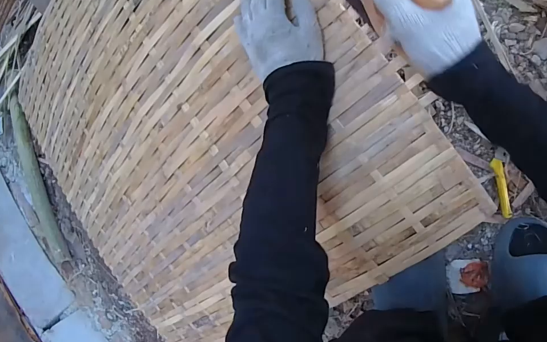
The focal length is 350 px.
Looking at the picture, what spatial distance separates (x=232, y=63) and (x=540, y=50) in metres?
0.48

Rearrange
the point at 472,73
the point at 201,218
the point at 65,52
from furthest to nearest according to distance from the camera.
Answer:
1. the point at 65,52
2. the point at 201,218
3. the point at 472,73

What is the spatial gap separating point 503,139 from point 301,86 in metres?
0.24

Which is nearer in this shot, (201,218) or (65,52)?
(201,218)

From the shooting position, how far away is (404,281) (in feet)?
1.66

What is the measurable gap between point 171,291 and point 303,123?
0.59 metres

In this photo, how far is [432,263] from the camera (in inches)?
20.12

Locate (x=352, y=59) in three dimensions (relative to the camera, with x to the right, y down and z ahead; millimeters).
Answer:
(102, -150, 445)

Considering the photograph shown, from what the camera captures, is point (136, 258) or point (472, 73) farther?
point (136, 258)

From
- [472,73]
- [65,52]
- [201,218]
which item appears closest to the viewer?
[472,73]

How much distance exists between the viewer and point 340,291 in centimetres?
55.6

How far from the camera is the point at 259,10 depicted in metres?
0.45

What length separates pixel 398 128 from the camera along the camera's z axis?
0.44 meters

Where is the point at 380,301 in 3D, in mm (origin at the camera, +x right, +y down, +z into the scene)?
(166, 221, 537)

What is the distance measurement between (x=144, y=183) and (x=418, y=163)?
550 mm

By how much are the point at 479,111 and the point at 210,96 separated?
0.42 meters

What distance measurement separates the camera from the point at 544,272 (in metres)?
0.41

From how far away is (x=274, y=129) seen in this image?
16.15 inches

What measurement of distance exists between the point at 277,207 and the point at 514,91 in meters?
0.25

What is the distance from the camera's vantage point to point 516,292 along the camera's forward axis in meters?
0.44

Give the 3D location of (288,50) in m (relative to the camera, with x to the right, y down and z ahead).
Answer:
(0.016, -0.153, 0.433)

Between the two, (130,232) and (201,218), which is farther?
(130,232)

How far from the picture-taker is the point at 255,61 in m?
0.47
